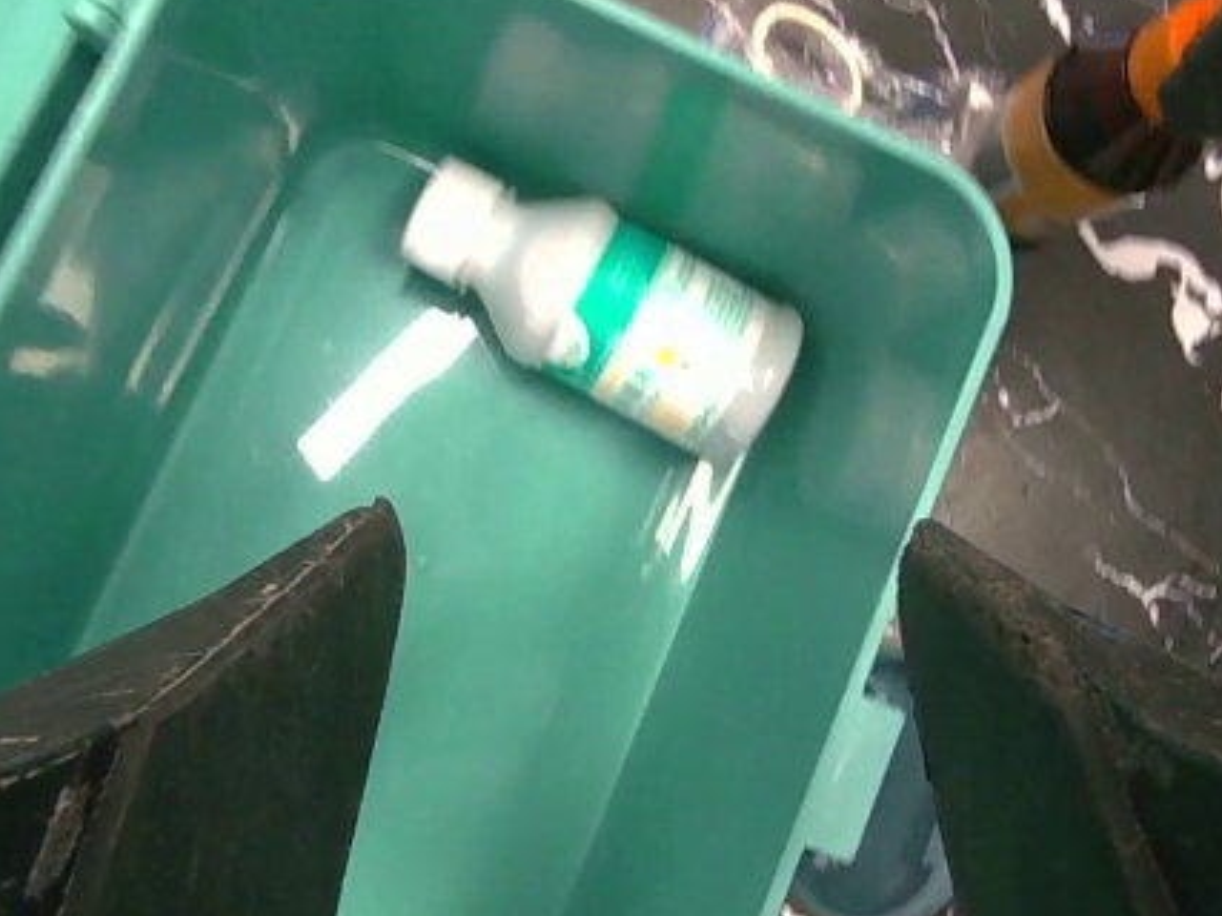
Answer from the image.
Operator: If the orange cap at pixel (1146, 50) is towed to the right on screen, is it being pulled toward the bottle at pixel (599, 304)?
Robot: no
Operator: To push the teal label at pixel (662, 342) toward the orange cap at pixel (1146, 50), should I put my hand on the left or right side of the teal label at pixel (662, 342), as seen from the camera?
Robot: left
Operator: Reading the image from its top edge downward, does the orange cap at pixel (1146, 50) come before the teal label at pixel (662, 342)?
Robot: yes
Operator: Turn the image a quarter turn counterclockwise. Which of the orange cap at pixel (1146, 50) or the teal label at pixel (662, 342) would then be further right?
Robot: the teal label
